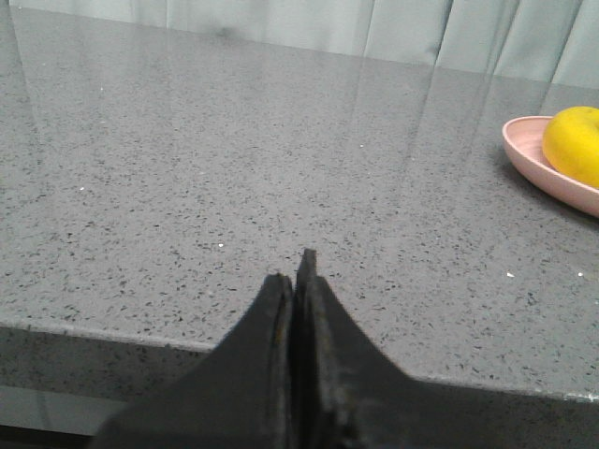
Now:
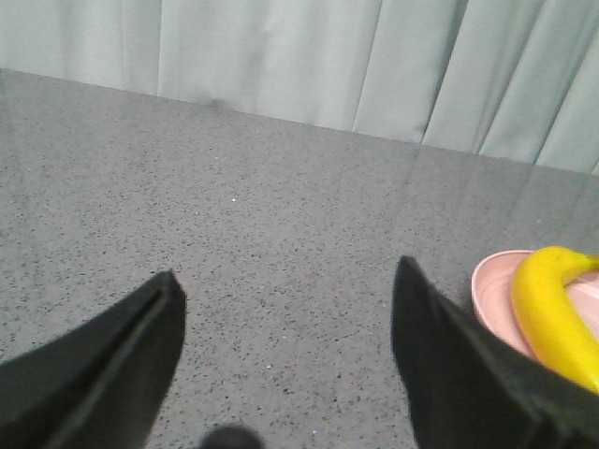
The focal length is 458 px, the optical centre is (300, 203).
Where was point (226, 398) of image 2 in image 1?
[261, 205]
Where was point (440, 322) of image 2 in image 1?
on the gripper
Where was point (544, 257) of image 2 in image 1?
[575, 112]
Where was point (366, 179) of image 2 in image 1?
[382, 85]
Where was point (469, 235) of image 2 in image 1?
[492, 121]
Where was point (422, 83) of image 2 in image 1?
[434, 0]
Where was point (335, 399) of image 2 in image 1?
[372, 211]
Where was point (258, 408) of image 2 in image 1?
[294, 213]
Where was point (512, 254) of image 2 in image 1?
[538, 120]
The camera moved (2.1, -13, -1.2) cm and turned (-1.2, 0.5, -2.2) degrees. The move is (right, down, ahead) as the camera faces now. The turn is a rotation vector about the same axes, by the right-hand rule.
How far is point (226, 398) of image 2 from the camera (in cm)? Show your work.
Match in image 1: (261, 205)
Lens distortion: small
With the camera's turn undone = (261, 205) rotated by (1.2, -0.5, 2.2) degrees = (257, 194)
Disparity in y = 194 - 398 = -204 px
Pixels from centre = 194 - 203 = -9 px
Depth = (focal length · move down - pixels from centre · move ahead) / disparity = (458 · (-13) - (-9) · (-1.2)) / (-204) = (-5954 - 10.8) / (-204) = -5964.8 / (-204) = 29.2 cm
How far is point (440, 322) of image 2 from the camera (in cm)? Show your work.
Match in image 1: it moves with the camera, so can't triangulate
Estimated depth ≈ 9.6 cm
